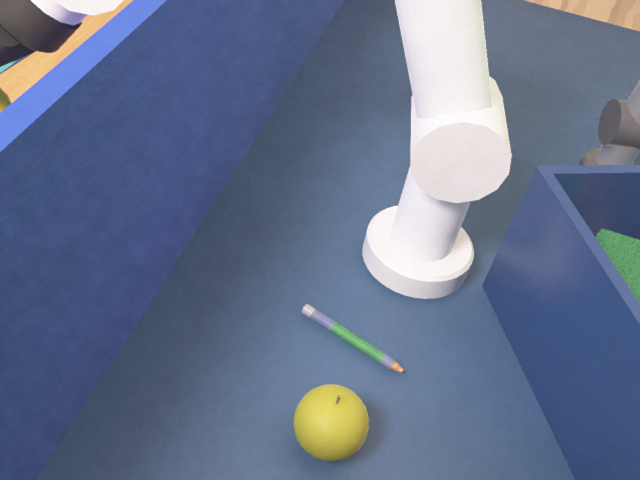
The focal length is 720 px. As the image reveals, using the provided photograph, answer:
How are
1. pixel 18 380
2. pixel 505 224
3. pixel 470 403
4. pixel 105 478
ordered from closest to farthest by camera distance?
pixel 18 380
pixel 105 478
pixel 470 403
pixel 505 224

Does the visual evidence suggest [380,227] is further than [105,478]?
Yes

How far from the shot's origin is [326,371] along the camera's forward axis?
0.680 m

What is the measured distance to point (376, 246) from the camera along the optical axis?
0.764 m

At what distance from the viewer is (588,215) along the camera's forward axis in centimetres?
72.8

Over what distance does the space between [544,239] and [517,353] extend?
0.422 feet

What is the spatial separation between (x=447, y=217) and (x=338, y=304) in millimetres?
143

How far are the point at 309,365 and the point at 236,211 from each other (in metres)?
0.224

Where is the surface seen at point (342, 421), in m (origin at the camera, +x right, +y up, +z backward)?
(0.018, -0.147, -0.579)

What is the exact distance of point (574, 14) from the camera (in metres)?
1.365

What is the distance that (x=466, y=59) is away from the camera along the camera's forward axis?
1.974 feet

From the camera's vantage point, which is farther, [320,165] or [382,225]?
[320,165]

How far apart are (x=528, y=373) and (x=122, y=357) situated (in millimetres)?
391

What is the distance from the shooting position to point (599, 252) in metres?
0.601

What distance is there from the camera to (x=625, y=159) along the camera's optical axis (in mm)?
916

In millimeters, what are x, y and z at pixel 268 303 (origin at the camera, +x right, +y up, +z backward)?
(-53, -65, -730)

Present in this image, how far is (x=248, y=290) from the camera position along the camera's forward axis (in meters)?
0.739
